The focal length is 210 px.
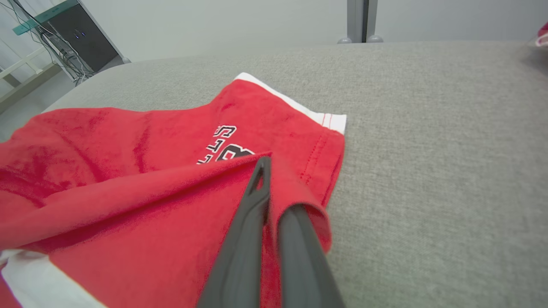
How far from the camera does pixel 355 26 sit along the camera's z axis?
50.9 centimetres

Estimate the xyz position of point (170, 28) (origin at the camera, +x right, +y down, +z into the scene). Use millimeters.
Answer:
(-369, -436, 738)

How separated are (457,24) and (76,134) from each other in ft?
2.190

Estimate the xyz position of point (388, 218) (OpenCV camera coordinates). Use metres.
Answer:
(0.064, 0.038, 0.116)

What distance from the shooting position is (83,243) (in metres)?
0.119

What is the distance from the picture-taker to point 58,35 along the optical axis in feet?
4.357

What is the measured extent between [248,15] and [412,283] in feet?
2.236

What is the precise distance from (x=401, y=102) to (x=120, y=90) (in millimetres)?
419

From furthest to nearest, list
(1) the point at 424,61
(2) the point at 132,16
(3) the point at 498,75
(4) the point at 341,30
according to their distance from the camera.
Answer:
(2) the point at 132,16 > (4) the point at 341,30 > (1) the point at 424,61 > (3) the point at 498,75

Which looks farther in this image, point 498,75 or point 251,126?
point 498,75

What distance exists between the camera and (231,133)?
137mm

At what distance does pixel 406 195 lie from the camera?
0.122 meters

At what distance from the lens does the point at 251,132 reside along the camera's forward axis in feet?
0.441

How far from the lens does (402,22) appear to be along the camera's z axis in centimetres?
46.6

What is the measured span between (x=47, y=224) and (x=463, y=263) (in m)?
0.227

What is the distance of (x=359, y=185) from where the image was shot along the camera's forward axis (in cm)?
13.3

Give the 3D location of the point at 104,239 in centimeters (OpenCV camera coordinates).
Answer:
(-9.8, 5.2, 11.7)

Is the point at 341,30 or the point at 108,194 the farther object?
the point at 341,30

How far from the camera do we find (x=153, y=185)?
11.7 cm

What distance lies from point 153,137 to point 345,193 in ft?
0.538

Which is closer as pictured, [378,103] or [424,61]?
[378,103]

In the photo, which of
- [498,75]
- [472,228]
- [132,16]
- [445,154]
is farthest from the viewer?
[132,16]

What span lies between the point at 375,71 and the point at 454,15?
0.391 m
